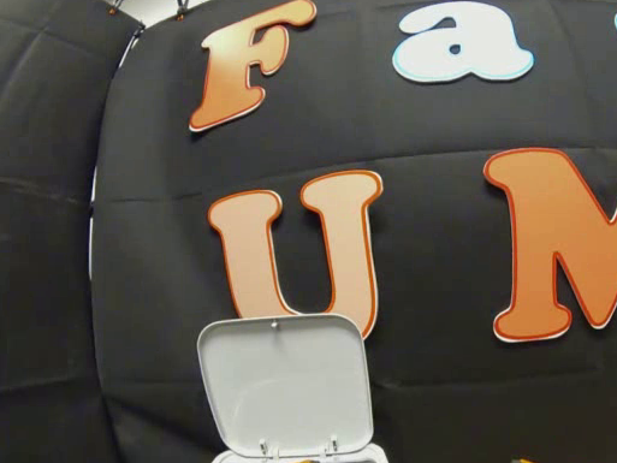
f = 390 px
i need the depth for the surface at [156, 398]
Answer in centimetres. ~71 centimetres
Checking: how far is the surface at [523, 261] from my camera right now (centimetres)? ~50 centimetres
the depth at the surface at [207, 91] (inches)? ~33 inches
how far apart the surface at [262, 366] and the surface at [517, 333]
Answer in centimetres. ~38 centimetres
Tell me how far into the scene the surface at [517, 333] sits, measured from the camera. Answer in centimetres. ~50 centimetres
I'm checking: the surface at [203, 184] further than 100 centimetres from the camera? No
